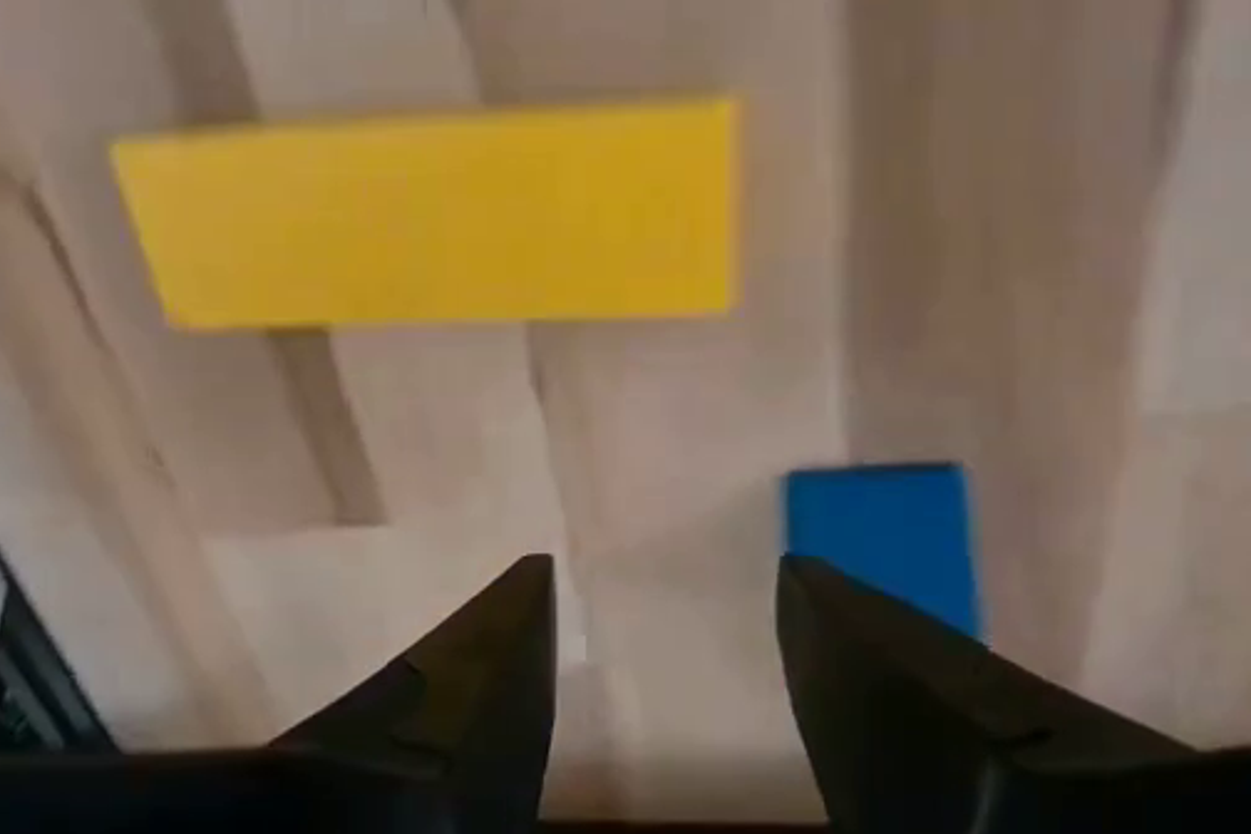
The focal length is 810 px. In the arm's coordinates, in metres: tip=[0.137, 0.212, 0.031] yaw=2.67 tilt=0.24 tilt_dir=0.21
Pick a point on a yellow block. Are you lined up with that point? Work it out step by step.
Yellow block: pixel (490, 214)
Going straight down, the gripper lands at: (703, 450)
Gap right in the image ≈ -0.032 m
Gap up in the image ≈ 0.042 m
Image right, in the arm's axes = (cos(yaw), sin(yaw)) = (cos(2.67), sin(2.67)) = (-0.891, 0.454)
Image up, in the arm's axes = (-sin(yaw), cos(yaw)) = (-0.454, -0.891)
Move = gap right * image right + gap up * image up = -0.032 * (-0.891, 0.454) + 0.042 * (-0.454, -0.891) = (0.009, -0.052) m
Target = tip + move = (0.137, 0.212) + (0.009, -0.052) = (0.146, 0.160) m
Distance to move = sqrt(0.009^2 + (-0.052)^2) = 0.053 m
Lined up (within 0.02 m)? 0.053 >= 0.02, so no
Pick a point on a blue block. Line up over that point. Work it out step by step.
Blue block: pixel (874, 517)
Going straight down, the gripper lands at: (703, 450)
Gap right in the image ≈ 0.030 m
Gap up in the image ≈ -0.007 m
Image right, in the arm's axes = (cos(yaw), sin(yaw)) = (cos(2.67), sin(2.67)) = (-0.891, 0.454)
Image up, in the arm's axes = (-sin(yaw), cos(yaw)) = (-0.454, -0.891)
Move = gap right * image right + gap up * image up = 0.030 * (-0.891, 0.454) + (-0.007) * (-0.454, -0.891) = (-0.024, 0.020) m
Target = tip + move = (0.137, 0.212) + (-0.024, 0.020) = (0.113, 0.232) m
Distance to move = sqrt((-0.024)^2 + 0.020^2) = 0.031 m
Lined up already (within 0.02 m)? 0.031 >= 0.02, so no
